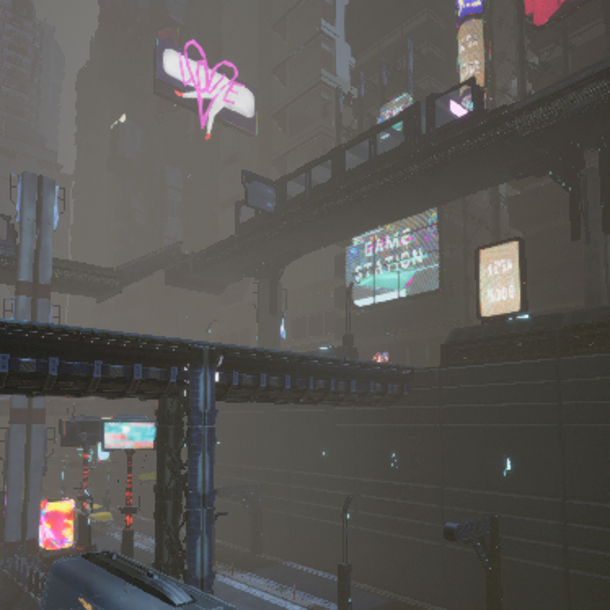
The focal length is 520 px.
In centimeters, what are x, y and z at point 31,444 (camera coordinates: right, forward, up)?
(-1912, 3579, -990)

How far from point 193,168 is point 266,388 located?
67985 millimetres

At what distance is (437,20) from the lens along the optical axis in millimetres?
48699

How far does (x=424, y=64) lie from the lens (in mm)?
46213

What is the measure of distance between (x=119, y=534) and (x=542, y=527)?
3379 centimetres

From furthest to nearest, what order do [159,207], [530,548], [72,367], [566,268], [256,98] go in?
1. [159,207]
2. [256,98]
3. [566,268]
4. [530,548]
5. [72,367]

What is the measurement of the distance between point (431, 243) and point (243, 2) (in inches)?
2158

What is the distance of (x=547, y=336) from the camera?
2312 centimetres

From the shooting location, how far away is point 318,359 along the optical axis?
2425cm

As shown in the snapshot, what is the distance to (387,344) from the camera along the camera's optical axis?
43.2m

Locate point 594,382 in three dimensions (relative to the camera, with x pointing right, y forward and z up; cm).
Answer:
(1181, 2088, -324)

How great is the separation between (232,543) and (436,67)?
4195 centimetres

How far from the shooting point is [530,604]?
21.1 meters

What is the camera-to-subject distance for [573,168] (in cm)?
2697

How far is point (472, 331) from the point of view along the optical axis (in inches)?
1039

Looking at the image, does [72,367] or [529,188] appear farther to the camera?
[529,188]

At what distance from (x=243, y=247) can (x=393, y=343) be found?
14578 millimetres

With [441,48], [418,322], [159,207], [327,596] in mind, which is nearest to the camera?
[327,596]

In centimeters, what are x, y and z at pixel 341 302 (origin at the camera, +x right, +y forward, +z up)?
(338, 4807, -5)

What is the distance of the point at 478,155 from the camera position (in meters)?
28.7

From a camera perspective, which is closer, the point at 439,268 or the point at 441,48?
the point at 439,268

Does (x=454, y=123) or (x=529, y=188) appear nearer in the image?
(x=454, y=123)

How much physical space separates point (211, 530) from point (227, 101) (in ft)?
198
